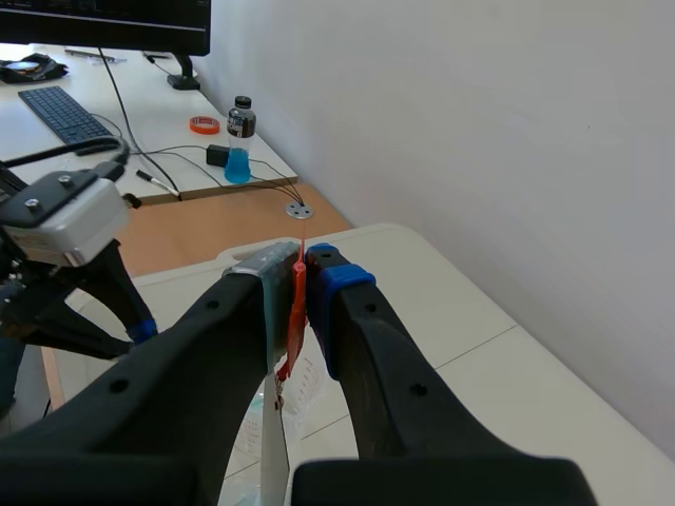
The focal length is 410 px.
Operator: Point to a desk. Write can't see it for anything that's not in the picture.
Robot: (137, 142)
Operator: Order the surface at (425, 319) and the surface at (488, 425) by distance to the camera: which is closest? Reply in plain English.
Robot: The surface at (425, 319) and the surface at (488, 425) differ in depth, and the closer of them is the surface at (488, 425).
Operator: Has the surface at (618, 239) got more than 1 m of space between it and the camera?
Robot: no
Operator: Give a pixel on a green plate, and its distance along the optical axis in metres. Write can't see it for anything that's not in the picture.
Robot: can't see it
